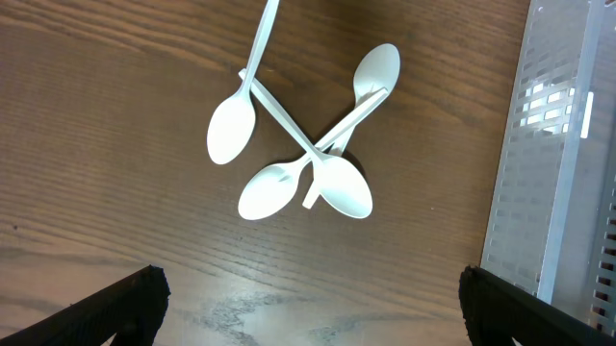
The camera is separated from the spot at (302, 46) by 28.4 cm.
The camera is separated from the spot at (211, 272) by 27.7 cm.
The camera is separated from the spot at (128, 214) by 27.4 cm.
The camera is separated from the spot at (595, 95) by 29.6 cm.
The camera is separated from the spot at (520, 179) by 25.3 cm.
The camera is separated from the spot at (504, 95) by 29.4 cm.
